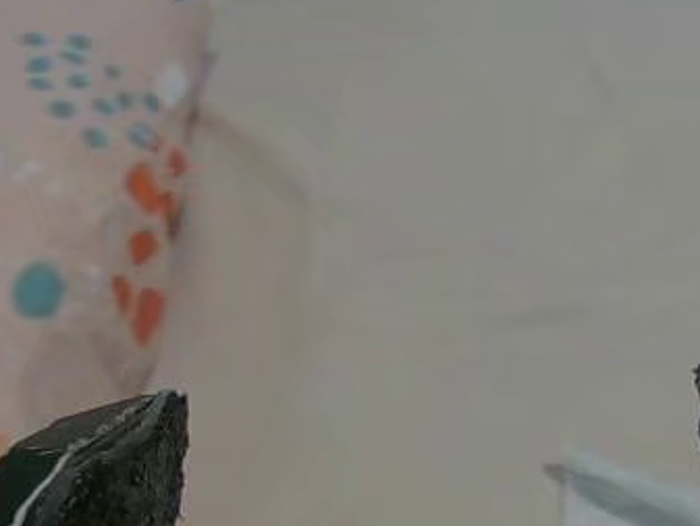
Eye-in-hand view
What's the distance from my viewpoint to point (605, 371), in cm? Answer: Maybe 48.8 cm.
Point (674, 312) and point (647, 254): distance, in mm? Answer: Close to 55 mm.
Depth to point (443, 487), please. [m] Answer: That's 0.440 m.
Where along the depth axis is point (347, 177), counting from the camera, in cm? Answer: Its depth is about 65.6 cm.
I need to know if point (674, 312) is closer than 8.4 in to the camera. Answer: No
